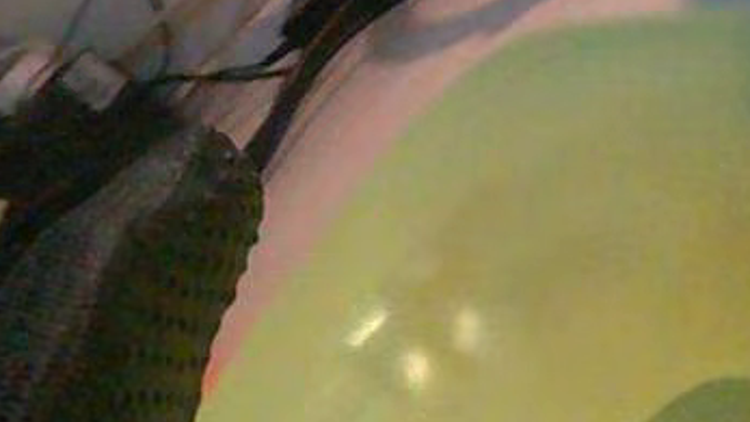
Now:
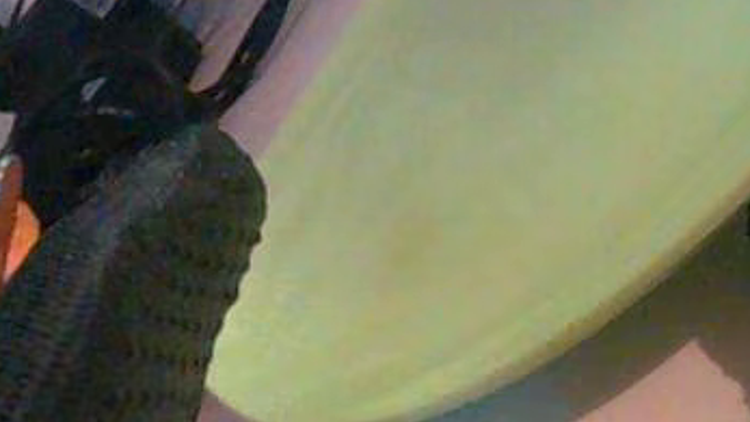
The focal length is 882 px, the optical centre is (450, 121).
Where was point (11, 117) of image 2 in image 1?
[3, 206]
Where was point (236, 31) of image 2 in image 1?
[235, 135]
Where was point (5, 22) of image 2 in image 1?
[7, 107]
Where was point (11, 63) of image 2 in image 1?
[8, 152]
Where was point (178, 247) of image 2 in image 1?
on the gripper
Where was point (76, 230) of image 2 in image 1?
on the gripper
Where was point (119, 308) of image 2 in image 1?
on the gripper
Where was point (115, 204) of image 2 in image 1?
on the gripper
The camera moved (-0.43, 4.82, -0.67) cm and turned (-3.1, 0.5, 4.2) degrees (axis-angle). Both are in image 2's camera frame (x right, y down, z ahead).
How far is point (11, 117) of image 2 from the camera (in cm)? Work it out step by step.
In image 1: (3, 206)
Lens distortion: small
With the camera's turn undone = (3, 206) rotated by (3.1, -0.5, -4.2) degrees = (1, 191)
Shift in y = 191 - 117 = 74 px
Pixels from centre = 191 - 121 = 70 px
Depth = (focal length * move down - pixels from centre * move ahead) / shift = (882 * 4.82 - 70 * (-0.67)) / 74 = (4251.24 - (-46.9)) / 74 = 4298.14 / 74 = 58.1 cm
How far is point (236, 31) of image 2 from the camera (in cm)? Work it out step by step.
In image 1: (235, 135)
Lens distortion: small
With the camera's turn undone = (235, 135) rotated by (3.1, -0.5, -4.2) degrees = (227, 103)
Shift in y = 103 - 31 = 72 px
Pixels from centre = 103 - 121 = -18 px
Depth = (focal length * move down - pixels from centre * move ahead) / shift = (882 * 4.82 - (-18) * (-0.67)) / 72 = (4251.24 - 12.06) / 72 = 4239.18 / 72 = 58.9 cm
